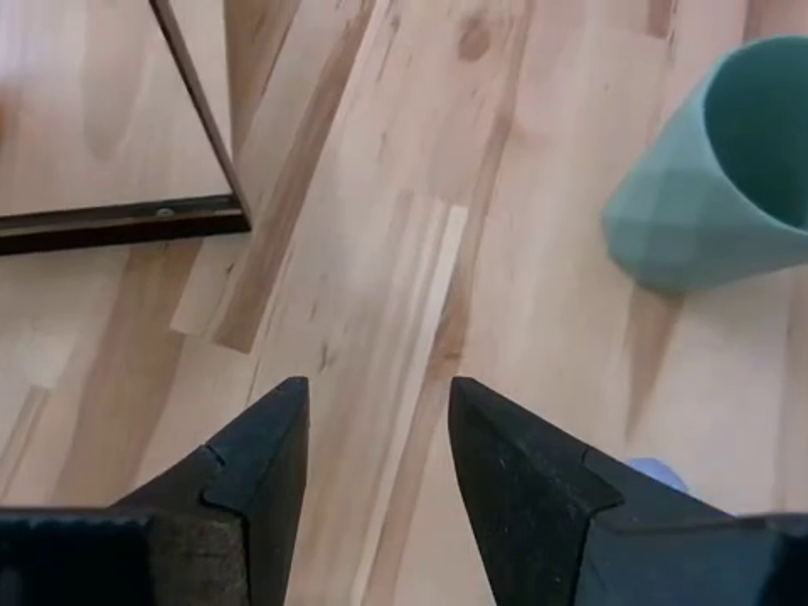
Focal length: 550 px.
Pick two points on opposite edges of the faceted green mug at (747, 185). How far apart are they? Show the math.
True size ≈ 8.5 cm
Opposite edges: (717, 66), (769, 269)
Size in the image = √((769 − 717)² + (269 − 66)²) = 210 px
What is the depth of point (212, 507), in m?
0.059
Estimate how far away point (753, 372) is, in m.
0.278
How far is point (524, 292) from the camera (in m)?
0.289
